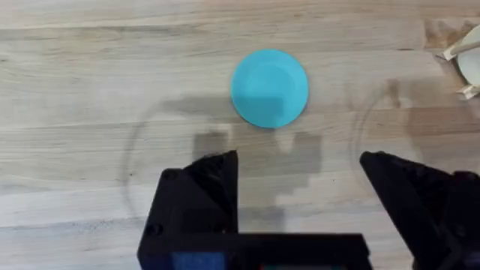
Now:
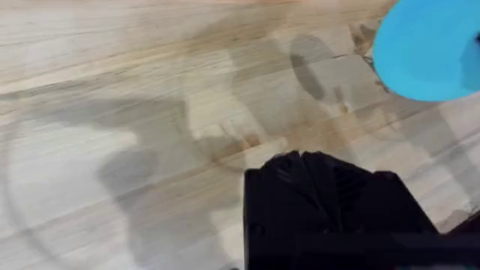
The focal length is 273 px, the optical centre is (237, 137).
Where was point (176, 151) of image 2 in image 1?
[222, 99]
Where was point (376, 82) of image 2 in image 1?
[446, 86]
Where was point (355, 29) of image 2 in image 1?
[430, 25]
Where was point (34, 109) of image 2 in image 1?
[131, 41]
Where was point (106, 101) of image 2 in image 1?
[179, 46]
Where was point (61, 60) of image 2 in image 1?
[157, 9]
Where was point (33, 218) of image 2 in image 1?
[112, 117]
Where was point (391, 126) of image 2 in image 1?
[452, 135]
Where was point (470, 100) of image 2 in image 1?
out of view
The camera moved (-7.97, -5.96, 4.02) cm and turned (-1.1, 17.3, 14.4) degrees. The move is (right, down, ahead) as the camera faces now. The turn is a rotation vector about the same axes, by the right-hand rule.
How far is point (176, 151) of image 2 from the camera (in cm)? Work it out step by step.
In image 1: (222, 99)
Lens distortion: small
Without the rotation = (222, 99) rotated by (1.1, -17.3, -14.4) degrees = (125, 107)
Parallax in x = 125 - 176 = -51 px
Pixels from centre = 125 - 237 = -112 px
Depth = (focal length * move right - pixels from centre * move ahead) / parallax = (273 * (-7.97) - (-112) * 4.02) / (-51) = (-2175.81 - (-450.24)) / (-51) = -1725.57 / (-51) = 33.8 cm
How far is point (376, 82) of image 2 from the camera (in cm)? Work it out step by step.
In image 1: (446, 86)
Lens distortion: small
Without the rotation = (446, 86) rotated by (1.1, -17.3, -14.4) degrees = (322, 55)
Parallax in x = 322 - 376 = -54 px
Pixels from centre = 322 - 237 = 85 px
Depth = (focal length * move right - pixels from centre * move ahead) / parallax = (273 * (-7.97) - 85 * 4.02) / (-54) = (-2175.81 - 341.7) / (-54) = -2517.51 / (-54) = 46.6 cm
